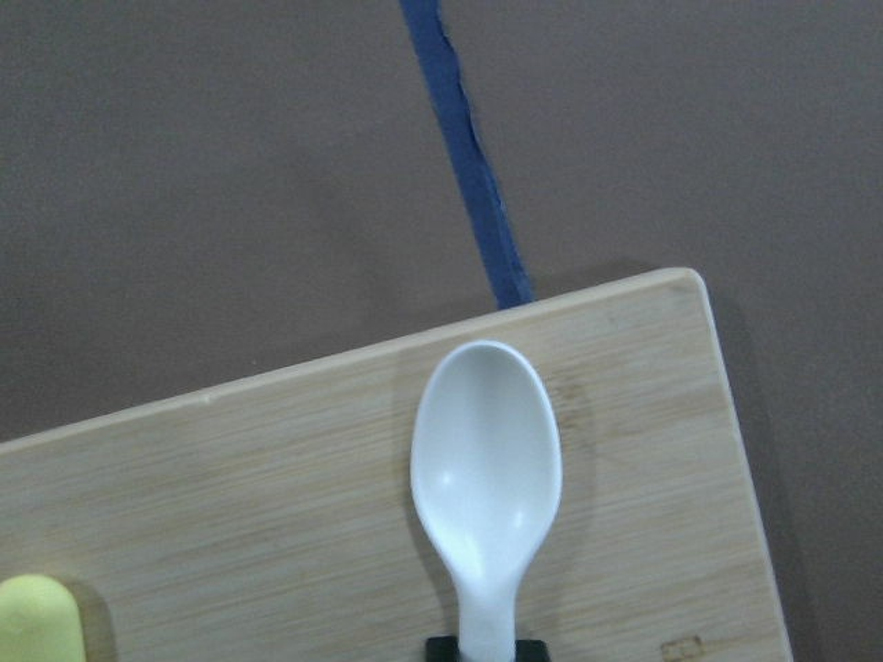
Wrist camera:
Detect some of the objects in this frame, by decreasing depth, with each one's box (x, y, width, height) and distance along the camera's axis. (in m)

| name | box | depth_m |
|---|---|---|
| blue tape strip | [400, 0, 134, 309] | 0.164 |
| wooden cutting board | [0, 269, 791, 393] | 0.153 |
| yellow object | [0, 575, 86, 87] | 0.147 |

